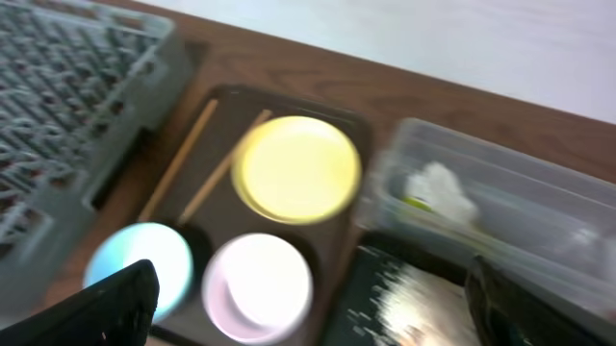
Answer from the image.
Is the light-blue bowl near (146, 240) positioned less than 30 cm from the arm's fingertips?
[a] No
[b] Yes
a

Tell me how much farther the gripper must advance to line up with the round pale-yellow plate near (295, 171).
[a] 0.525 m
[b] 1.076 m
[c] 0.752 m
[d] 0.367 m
d

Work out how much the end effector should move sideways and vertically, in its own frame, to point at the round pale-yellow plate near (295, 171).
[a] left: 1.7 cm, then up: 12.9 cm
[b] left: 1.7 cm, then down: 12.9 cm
b

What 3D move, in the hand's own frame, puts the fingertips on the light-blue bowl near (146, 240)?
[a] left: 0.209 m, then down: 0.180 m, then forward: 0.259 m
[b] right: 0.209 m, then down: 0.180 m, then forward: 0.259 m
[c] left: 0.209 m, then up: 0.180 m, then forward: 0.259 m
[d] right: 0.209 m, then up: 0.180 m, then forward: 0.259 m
a

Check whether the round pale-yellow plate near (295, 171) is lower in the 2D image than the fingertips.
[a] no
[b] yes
a

